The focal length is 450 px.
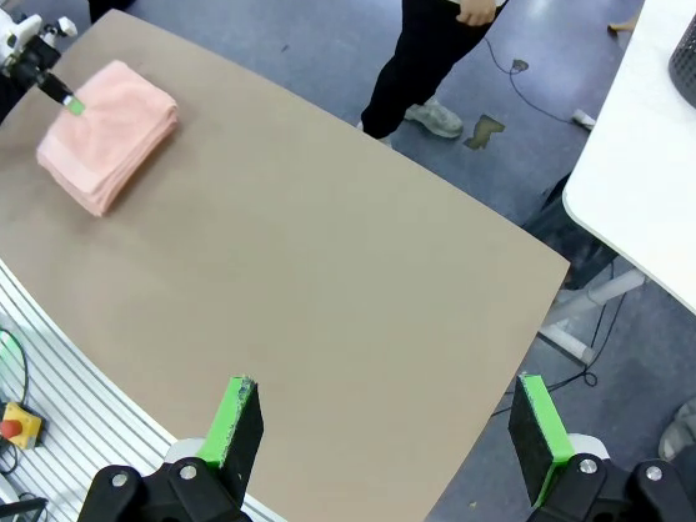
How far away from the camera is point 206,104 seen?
0.806 m

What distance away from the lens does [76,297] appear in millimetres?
694

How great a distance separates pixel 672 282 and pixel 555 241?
75.7cm

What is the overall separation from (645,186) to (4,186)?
1339 mm

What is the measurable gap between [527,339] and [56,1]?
321.6 centimetres

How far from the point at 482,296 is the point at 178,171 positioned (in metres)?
0.567

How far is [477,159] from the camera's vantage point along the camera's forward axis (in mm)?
1773

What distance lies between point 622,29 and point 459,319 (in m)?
2.367

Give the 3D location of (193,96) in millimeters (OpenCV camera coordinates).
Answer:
(-305, -321, 812)

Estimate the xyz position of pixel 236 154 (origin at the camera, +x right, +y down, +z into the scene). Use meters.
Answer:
(-0.198, -0.189, 0.771)

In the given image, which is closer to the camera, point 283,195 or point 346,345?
point 346,345

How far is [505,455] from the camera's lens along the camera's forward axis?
1463 millimetres

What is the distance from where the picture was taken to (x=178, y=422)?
635 mm

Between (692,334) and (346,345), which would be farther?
(692,334)

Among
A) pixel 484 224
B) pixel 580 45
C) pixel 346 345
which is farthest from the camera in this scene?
pixel 580 45

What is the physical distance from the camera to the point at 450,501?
4.656ft

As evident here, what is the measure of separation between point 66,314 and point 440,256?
65.1cm

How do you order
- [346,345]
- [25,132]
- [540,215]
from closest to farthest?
[346,345], [25,132], [540,215]

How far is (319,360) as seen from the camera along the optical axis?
0.666 meters

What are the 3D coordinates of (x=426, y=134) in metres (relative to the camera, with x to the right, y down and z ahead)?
(0.323, -0.528, 1.809)

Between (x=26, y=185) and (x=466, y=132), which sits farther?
(x=466, y=132)

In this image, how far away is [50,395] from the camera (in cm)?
77.6

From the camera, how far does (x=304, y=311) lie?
0.688 metres
